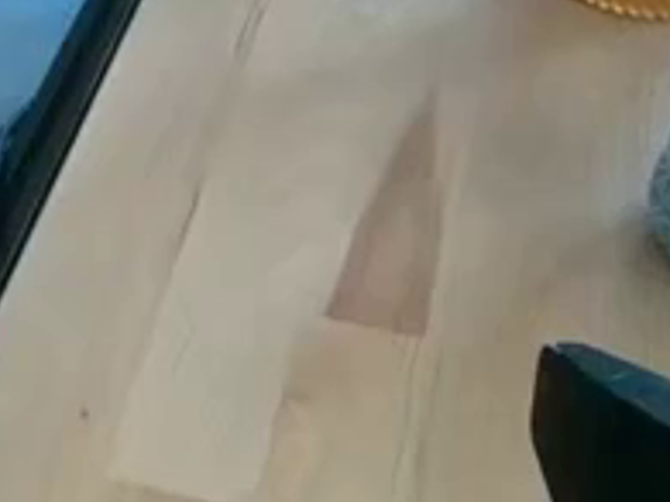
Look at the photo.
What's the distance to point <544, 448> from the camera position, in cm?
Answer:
About 11.1 centimetres.
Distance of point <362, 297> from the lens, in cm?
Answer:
About 36.3 centimetres.
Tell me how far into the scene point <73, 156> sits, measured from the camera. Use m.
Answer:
About 0.392 metres.
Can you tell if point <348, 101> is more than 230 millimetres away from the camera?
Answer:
Yes.
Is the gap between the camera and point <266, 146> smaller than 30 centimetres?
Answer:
No.
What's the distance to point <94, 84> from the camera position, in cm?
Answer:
About 41.5 centimetres.
